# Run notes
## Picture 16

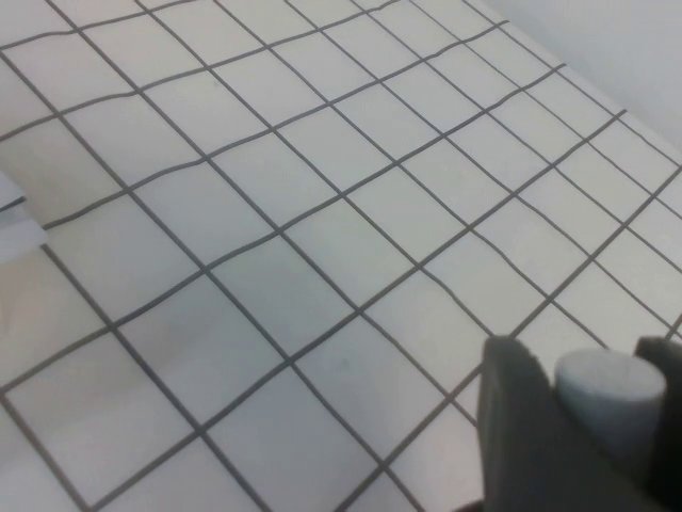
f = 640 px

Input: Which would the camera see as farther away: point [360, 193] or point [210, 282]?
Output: point [360, 193]
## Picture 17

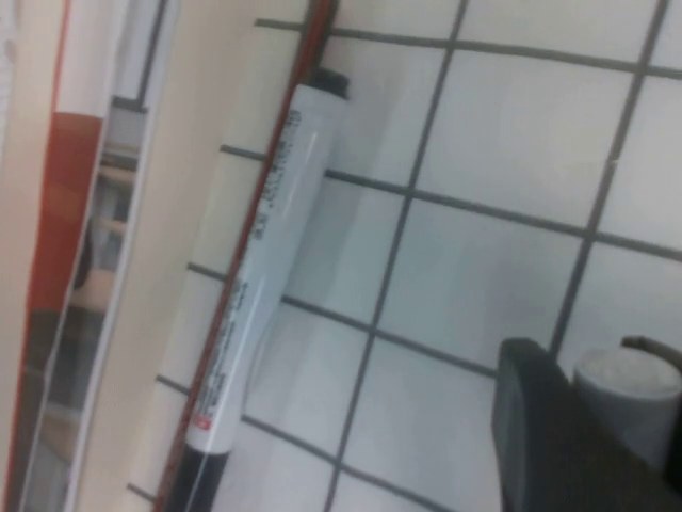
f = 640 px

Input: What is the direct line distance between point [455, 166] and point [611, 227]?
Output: 4.6 centimeters
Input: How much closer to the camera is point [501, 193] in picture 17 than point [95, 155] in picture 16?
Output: 11.0 centimeters
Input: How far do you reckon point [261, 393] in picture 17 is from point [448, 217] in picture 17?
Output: 8.9 centimeters
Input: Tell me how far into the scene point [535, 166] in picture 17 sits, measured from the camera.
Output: 17.9 centimeters
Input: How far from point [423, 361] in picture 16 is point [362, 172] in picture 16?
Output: 11.4 centimeters
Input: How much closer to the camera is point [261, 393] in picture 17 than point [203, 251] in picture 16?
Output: 5.5 centimeters
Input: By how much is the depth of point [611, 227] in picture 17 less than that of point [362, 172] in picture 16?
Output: 17.2 centimeters
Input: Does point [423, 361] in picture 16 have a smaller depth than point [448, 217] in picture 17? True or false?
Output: false
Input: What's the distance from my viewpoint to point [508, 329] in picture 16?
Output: 30.0 centimeters
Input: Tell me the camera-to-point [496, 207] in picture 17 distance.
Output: 18.4 centimeters
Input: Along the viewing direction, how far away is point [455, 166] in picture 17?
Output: 19.0 centimeters
